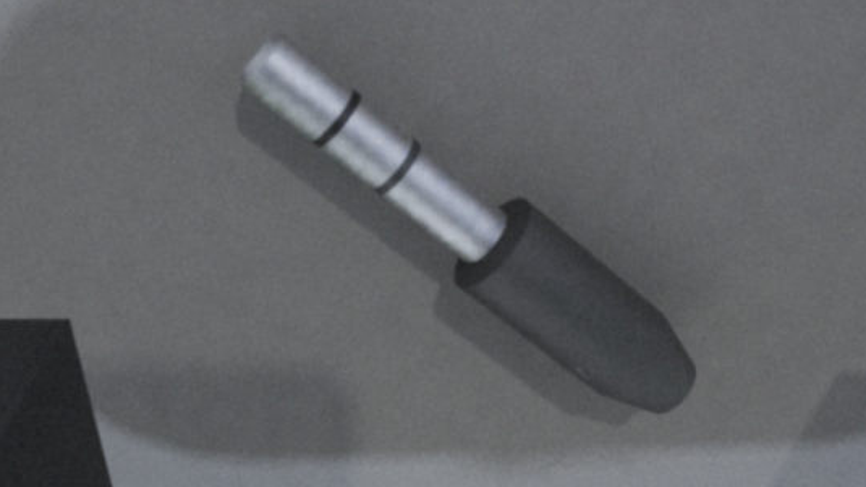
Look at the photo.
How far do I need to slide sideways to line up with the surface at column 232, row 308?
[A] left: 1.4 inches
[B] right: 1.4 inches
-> A
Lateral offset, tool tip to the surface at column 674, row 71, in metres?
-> right: 0.012 metres
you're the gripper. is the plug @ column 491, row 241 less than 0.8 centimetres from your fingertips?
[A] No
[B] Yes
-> A
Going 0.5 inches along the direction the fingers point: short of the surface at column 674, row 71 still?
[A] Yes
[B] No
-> A
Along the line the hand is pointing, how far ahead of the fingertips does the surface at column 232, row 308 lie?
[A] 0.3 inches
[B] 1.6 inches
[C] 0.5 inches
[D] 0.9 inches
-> D
